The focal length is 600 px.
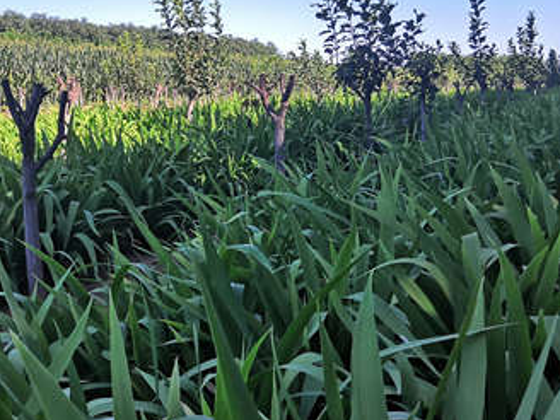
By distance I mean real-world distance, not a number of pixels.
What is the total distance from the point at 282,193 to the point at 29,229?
103cm

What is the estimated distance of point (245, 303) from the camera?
1.75m

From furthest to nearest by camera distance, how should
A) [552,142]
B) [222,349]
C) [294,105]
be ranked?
[294,105], [552,142], [222,349]

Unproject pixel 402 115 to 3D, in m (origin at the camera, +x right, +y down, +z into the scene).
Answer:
(2.55, -2.06, 13.33)

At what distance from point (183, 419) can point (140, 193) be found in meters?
3.67

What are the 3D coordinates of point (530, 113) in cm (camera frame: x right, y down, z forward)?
(314, -126, 820)

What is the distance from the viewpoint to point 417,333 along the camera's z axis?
1585 millimetres

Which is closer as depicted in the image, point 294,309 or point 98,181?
point 294,309

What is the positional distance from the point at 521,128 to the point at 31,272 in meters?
5.15

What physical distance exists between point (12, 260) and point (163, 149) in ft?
8.44

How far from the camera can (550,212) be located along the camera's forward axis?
2345mm

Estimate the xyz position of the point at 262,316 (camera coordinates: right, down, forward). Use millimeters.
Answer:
(-58, 302, 1756)

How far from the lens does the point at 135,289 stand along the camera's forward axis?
195 centimetres

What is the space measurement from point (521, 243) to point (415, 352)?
2.76 feet

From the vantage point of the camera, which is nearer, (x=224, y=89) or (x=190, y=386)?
(x=190, y=386)

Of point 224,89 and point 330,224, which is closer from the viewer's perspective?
point 330,224

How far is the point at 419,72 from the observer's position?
37.4 feet

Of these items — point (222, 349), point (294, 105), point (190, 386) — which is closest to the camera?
point (222, 349)

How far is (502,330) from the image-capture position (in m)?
1.34

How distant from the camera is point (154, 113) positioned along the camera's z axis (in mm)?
9786

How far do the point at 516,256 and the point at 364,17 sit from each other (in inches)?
346

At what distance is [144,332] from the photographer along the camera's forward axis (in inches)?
66.3

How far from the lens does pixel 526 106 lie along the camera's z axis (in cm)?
1016
